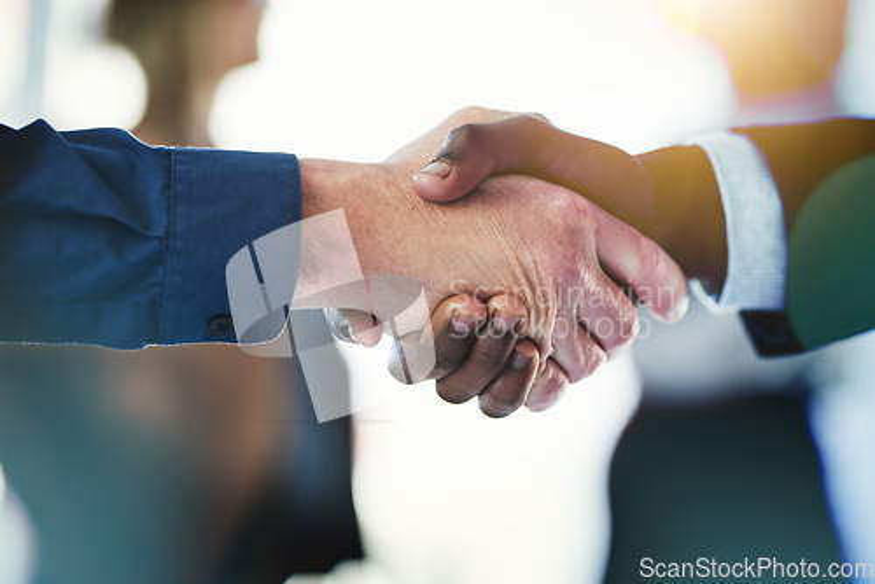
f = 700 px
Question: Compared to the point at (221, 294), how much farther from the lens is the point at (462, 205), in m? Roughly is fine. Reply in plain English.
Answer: The point at (462, 205) is farther by 0.04 m.

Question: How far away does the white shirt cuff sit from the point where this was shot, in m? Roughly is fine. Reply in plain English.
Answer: The depth is 0.33 m.

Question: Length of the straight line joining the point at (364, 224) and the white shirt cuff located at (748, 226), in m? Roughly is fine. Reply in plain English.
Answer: approx 0.18 m

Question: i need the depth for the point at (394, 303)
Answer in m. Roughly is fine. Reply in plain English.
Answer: I'd estimate 0.29 m.

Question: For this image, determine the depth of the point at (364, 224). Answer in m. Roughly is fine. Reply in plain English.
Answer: Depth: 0.28 m.

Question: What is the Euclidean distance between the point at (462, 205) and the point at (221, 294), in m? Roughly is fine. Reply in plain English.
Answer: About 0.10 m.

